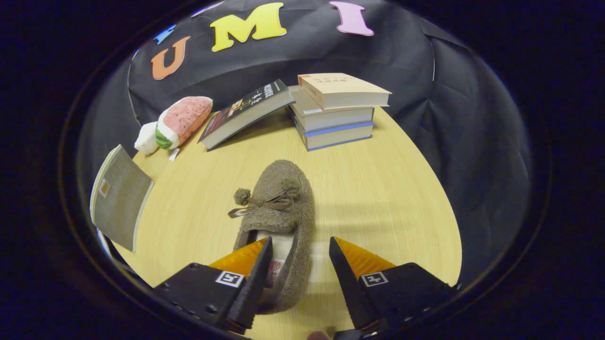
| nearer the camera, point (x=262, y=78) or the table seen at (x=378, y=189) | table seen at (x=378, y=189) |
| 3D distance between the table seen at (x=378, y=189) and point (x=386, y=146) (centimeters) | 14.5 |
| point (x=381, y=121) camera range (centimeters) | 38.6 |
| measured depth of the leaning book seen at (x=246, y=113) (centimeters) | 29.8 |
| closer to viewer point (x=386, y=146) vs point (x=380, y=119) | point (x=386, y=146) |
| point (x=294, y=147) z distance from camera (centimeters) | 32.3 |
